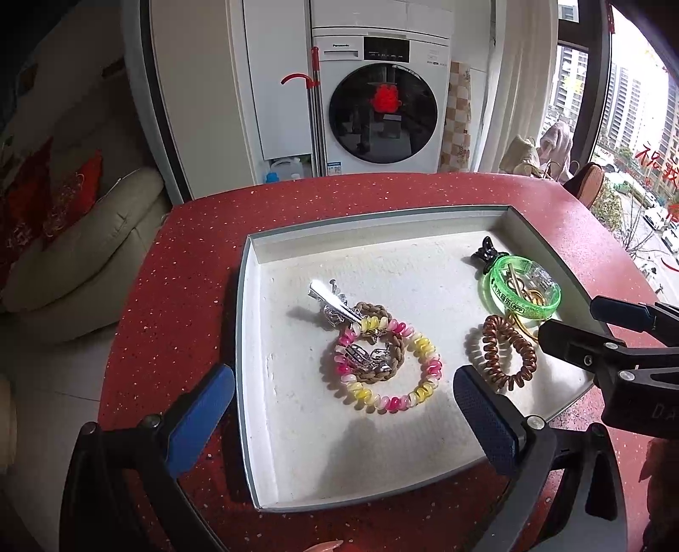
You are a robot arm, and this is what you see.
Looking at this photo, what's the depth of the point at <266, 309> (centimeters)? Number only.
21.0
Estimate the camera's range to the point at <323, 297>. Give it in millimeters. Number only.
186
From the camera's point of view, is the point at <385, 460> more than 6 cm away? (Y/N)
Y.
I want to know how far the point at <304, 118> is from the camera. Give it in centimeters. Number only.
95.2
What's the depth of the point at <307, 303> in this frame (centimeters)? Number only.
21.2
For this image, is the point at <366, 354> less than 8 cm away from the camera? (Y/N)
N.
